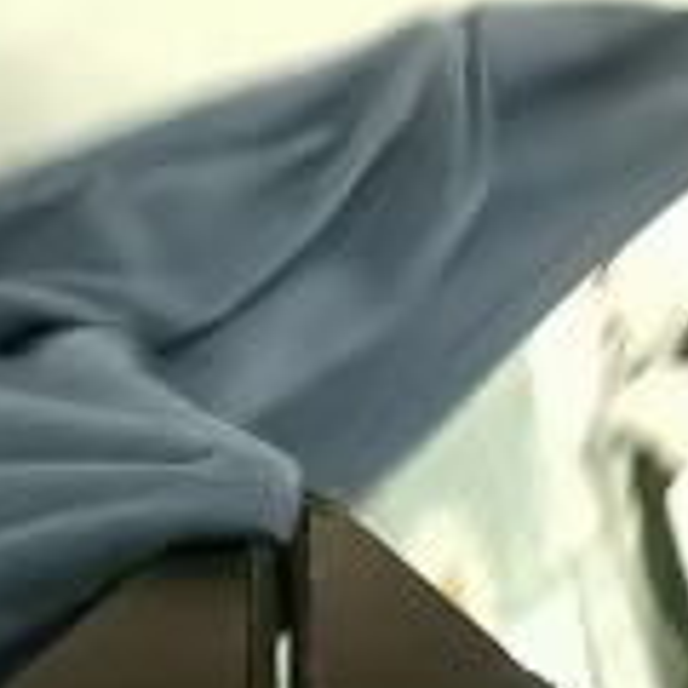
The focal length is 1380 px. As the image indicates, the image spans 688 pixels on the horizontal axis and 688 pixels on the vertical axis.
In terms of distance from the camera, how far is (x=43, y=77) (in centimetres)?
57.4

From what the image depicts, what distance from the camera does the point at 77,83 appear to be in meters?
0.59

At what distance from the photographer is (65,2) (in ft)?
1.93

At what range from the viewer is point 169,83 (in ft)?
2.13

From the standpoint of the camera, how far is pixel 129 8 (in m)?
0.63

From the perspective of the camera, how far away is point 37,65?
57.1 cm

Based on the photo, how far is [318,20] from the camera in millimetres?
765
